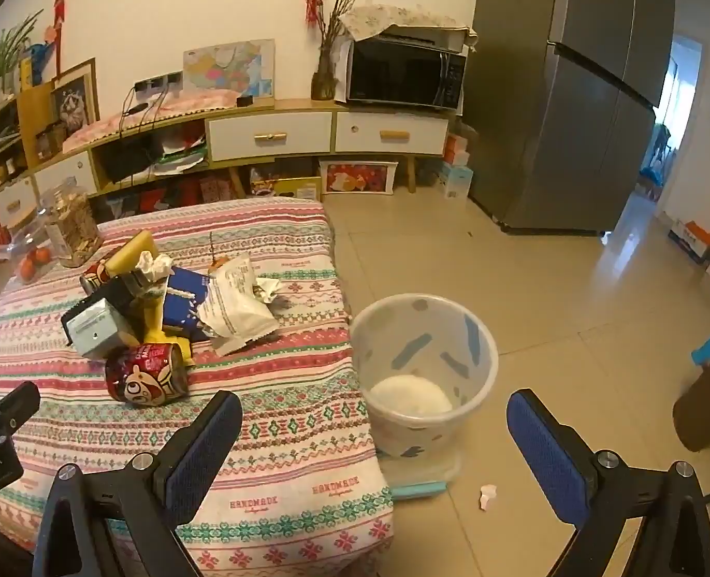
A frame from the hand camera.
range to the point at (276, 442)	0.248 m
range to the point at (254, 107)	0.996 m
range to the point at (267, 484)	0.216 m
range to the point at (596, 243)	1.286 m
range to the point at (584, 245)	1.237 m
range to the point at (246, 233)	0.495 m
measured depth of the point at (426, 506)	0.462 m
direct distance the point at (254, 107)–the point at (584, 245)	1.562 m
